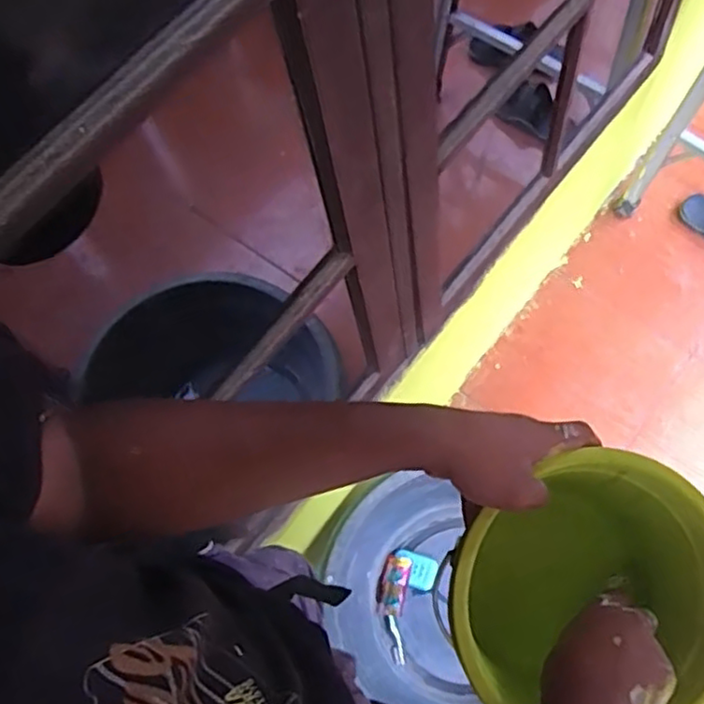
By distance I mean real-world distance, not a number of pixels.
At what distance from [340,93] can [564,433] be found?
12.97 inches

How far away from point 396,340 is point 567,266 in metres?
0.88

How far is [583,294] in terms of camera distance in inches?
67.85

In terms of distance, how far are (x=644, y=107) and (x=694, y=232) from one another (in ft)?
1.15

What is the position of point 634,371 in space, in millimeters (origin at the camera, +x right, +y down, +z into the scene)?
(705, 51, 1628)

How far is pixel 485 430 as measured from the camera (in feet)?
1.53

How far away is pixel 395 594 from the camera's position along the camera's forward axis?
54.97 inches

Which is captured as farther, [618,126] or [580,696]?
[618,126]

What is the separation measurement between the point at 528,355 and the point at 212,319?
767 millimetres

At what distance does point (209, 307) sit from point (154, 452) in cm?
118.7

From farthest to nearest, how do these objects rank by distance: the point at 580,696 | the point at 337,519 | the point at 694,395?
the point at 694,395
the point at 337,519
the point at 580,696

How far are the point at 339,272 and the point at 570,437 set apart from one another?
0.37 metres

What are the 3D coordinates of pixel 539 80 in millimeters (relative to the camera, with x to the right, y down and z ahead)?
(476, -669, 1737)

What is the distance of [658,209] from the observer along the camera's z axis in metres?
1.76

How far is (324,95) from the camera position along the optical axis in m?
0.57

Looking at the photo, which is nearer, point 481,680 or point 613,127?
point 481,680

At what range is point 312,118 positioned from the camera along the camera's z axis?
590 mm

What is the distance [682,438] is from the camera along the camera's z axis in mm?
1530

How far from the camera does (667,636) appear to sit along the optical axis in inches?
20.15

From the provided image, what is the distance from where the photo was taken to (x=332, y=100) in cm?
58.3

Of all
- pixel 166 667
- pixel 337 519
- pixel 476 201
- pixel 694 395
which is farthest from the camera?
pixel 476 201

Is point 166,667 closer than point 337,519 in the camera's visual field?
Yes

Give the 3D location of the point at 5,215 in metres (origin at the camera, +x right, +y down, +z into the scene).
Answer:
(-0.188, -0.072, 0.403)
